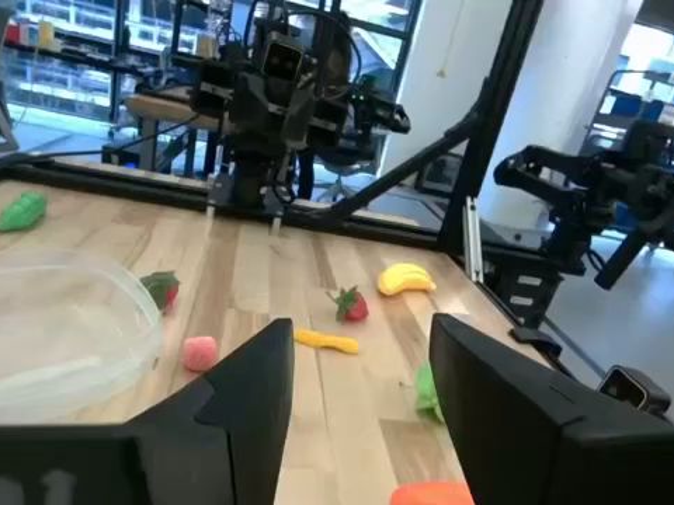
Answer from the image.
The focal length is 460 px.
Would you say point (417, 293) or point (93, 138) is farther from the camera? Reply in plain English.
Answer: Point (93, 138) is the farther one.
If I'm looking through this camera, how far away is point (176, 335)? Give it in cm. Reply in plain English.
Answer: Maybe 40.5 cm.
distance from camera to point (249, 178)? Give it in cm. Reply in plain English.
Answer: Somewhere near 72.5 cm.
does the camera sit more than 70 cm from point (149, 403)
Answer: no
Check: point (278, 378) nearer than 12 cm to camera?
Answer: yes
In this image, is point (62, 288) over 90 cm away from the camera?
Answer: no
